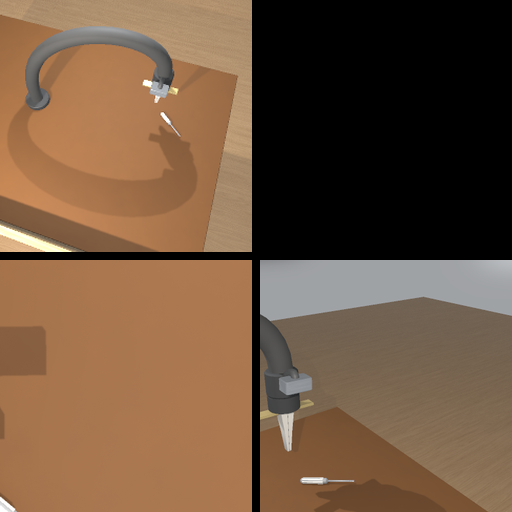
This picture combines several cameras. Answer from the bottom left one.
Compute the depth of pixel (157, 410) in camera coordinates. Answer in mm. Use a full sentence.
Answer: Looking through the camera, pixel (157, 410) is about 255 millimeters away.
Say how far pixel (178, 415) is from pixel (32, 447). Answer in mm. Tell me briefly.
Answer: Straight-line distance, pixel (178, 415) to pixel (32, 447): 95 millimeters.
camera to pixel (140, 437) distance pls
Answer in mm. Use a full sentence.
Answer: Pixel (140, 437) appears at a camera distance of 252 millimeters.
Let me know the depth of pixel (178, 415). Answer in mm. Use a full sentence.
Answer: Pixel (178, 415) sits 258 millimeters from the camera.
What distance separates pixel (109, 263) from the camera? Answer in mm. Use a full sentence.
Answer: The distance from the camera to pixel (109, 263) comes out to 255 millimeters.
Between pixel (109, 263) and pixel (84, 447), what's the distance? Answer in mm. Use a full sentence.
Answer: The Euclidean distance from pixel (109, 263) to pixel (84, 447) measures 118 millimeters.
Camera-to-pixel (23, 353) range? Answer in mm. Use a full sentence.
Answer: Seen from the camera, pixel (23, 353) lies at a depth of 240 millimeters.
